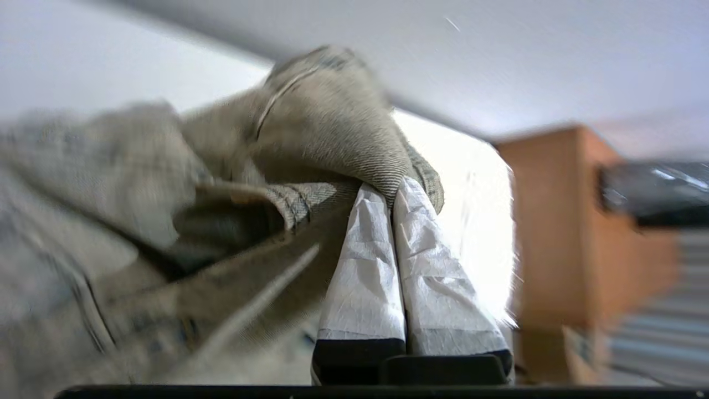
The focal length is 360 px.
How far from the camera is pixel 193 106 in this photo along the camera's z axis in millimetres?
305

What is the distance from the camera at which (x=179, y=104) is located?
297 mm

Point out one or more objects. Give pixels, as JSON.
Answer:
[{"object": "jeans", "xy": [332, 127]}]
